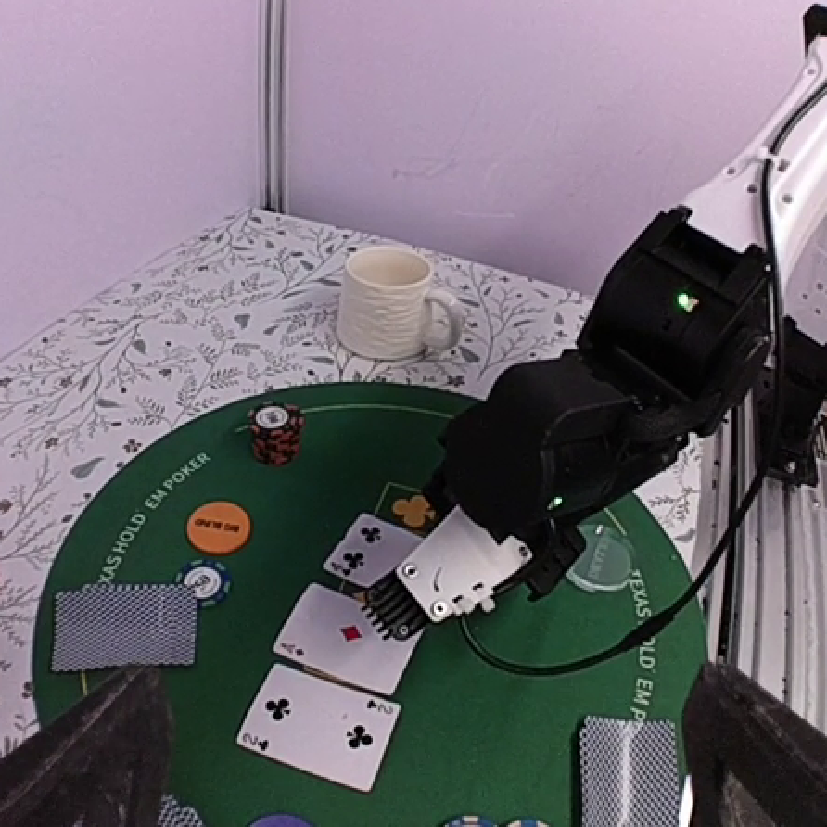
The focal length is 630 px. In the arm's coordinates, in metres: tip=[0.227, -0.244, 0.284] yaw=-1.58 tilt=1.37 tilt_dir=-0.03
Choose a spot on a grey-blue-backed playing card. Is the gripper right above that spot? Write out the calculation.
Grey-blue-backed playing card: pixel (108, 627)
Going straight down, the gripper lands: below the picture
Gap right in the picture ≈ -0.188 m
Gap up in the picture ≈ 0.150 m
Picture right, in the arm's axes = (cos(yaw), sin(yaw)) = (cos(-1.58), sin(-1.58)) = (-0.009, -1.000)
Picture up, in the arm's axes = (-sin(yaw), cos(yaw)) = (1.000, -0.009)
Move = gap right × picture right + gap up × picture up = -0.188 × (-0.009, -1.000) + 0.150 × (1.000, -0.009) = (0.152, 0.187) m
New position = tip + move = (0.227, -0.244) + (0.152, 0.187) = (0.379, -0.057) m
Distance to move = √(0.152² + 0.187²) = 0.241 m
Lined up (within 0.02 m)? 0.241 ≥ 0.02, so no
